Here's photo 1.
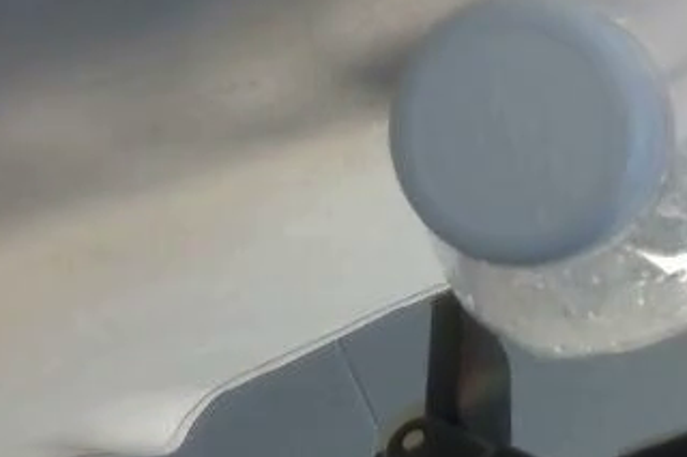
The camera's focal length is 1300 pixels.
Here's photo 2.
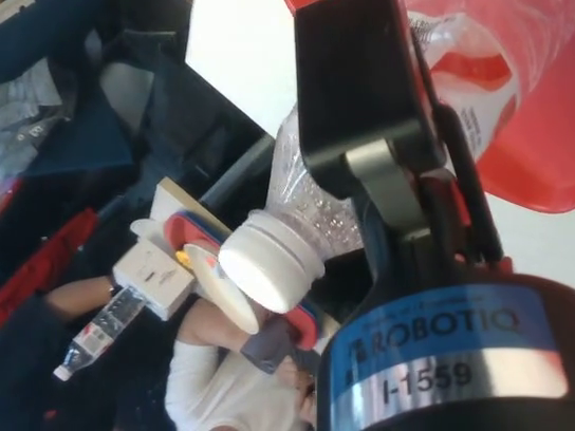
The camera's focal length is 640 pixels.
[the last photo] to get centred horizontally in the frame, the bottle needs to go right.
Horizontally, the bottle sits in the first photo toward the right.
